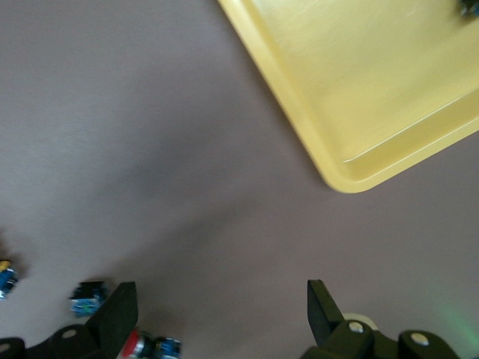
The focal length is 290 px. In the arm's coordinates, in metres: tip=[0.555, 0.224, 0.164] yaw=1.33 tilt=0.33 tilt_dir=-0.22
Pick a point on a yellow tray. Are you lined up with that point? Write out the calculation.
Yellow tray: pixel (373, 78)
Where the gripper would land: (228, 169)
Gap right in the picture ≈ 0.142 m
Gap up in the picture ≈ 0.092 m
Picture right, in the arm's axes = (cos(yaw), sin(yaw)) = (cos(1.33), sin(1.33)) = (0.238, 0.971)
Picture up, in the arm's axes = (-sin(yaw), cos(yaw)) = (-0.971, 0.238)
Move = gap right × picture right + gap up × picture up = 0.142 × (0.238, 0.971) + 0.092 × (-0.971, 0.238) = (-0.056, 0.160) m
Target = tip + move = (0.555, 0.224) + (-0.056, 0.160) = (0.499, 0.384) m
Distance to move = √((-0.056)² + 0.160²) = 0.170 m
Lined up (within 0.02 m)? 0.170 ≥ 0.02, so no
